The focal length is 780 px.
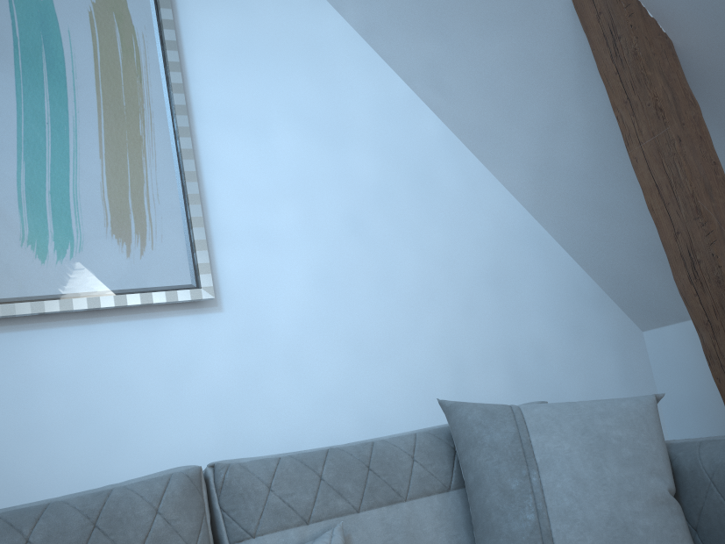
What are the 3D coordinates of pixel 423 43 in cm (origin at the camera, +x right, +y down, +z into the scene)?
(21, -78, 269)

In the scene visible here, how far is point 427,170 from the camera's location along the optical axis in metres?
2.82

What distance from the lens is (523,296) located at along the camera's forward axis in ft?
9.42

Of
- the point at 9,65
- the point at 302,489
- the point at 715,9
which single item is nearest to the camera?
the point at 302,489

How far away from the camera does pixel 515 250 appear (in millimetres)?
2908

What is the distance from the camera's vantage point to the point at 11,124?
85.2 inches

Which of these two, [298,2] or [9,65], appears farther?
[298,2]

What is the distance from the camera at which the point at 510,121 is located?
8.91ft

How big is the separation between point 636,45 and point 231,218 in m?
1.26

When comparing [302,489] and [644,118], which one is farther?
[644,118]

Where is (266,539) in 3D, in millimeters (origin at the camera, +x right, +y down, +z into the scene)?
(-197, 544, 1570)

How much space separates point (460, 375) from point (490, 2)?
1.21 meters

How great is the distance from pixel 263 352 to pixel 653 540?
48.7 inches

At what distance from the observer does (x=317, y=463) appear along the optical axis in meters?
1.70

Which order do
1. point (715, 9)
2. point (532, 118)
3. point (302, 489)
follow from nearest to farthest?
point (302, 489) < point (715, 9) < point (532, 118)

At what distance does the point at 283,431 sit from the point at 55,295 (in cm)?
76

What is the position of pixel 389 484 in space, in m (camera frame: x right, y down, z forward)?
(0.06, 0.47, 1.72)

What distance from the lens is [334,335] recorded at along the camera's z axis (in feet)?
8.14

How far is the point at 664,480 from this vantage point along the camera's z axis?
164 centimetres

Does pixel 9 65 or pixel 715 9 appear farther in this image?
pixel 9 65

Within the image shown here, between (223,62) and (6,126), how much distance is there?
72cm

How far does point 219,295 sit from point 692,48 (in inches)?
59.3

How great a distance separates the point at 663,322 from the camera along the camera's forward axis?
2.99 meters
